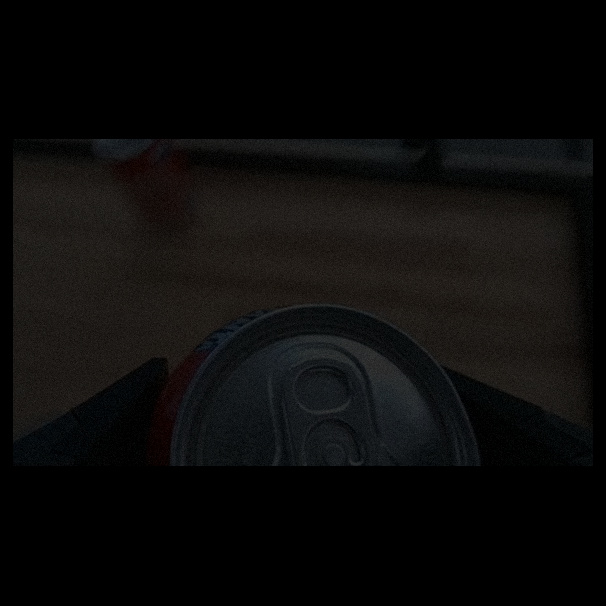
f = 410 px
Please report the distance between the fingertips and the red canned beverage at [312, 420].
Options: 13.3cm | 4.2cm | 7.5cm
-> 4.2cm
